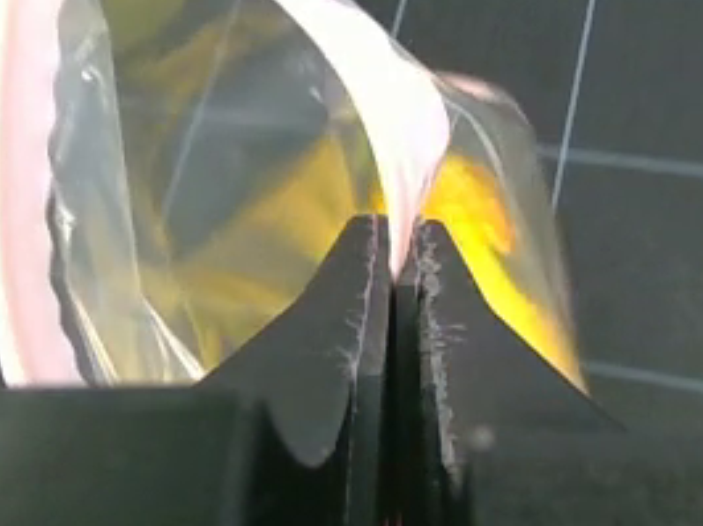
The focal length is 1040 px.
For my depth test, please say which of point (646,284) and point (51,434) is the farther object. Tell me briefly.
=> That would be point (646,284).
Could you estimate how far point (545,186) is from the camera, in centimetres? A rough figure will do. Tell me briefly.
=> Around 53 cm.
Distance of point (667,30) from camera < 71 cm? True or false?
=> true
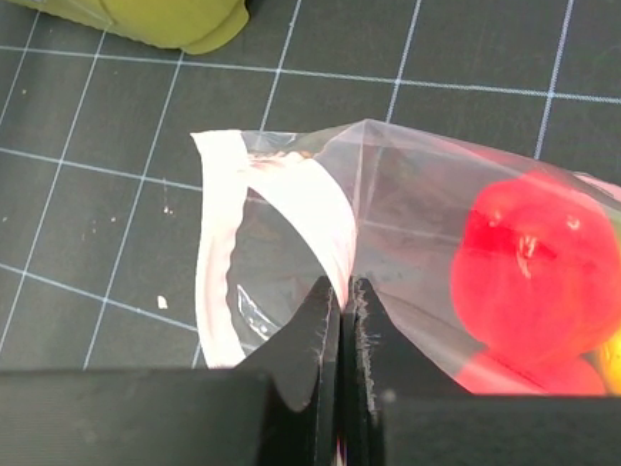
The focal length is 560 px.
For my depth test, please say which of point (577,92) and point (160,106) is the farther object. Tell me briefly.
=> That would be point (160,106).
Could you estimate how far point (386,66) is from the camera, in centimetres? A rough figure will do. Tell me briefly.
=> Around 41 cm.
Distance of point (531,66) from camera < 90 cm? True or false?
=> true
